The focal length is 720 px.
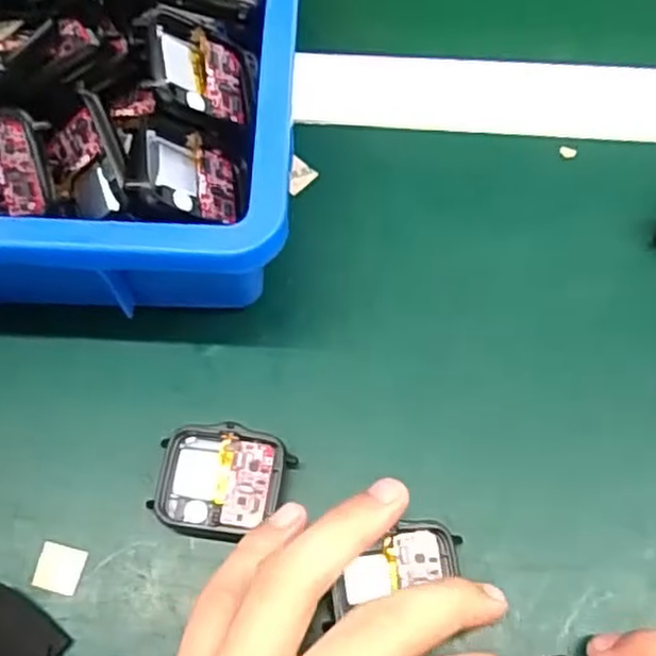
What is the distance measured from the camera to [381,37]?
117.6 cm

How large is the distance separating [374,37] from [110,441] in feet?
3.432

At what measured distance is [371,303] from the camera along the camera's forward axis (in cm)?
28.6

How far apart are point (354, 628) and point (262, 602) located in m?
0.027

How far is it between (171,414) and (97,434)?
2.9cm

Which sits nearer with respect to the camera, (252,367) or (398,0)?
(252,367)

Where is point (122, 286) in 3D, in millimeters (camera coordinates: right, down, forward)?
(-75, -15, 266)

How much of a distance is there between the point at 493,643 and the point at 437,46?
110.5 centimetres

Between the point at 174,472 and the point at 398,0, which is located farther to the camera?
the point at 398,0

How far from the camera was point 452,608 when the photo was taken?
20.1cm

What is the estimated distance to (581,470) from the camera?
25.7 centimetres

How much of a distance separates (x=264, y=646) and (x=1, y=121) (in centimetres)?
18.3

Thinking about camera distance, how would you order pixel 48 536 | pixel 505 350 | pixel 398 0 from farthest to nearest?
pixel 398 0
pixel 505 350
pixel 48 536

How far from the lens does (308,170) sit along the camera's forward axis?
319 mm

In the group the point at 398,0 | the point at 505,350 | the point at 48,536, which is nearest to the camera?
the point at 48,536

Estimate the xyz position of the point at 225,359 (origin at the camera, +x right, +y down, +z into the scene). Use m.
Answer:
(-0.040, 0.013, 0.279)

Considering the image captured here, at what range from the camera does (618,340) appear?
27.8cm

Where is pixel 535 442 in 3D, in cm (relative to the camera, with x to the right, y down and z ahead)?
(7.7, 4.3, 26.2)

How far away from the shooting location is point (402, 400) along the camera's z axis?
269 mm

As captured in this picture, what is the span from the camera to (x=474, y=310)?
0.283 metres

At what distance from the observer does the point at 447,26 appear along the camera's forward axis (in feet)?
3.823

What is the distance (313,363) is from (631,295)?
0.129m
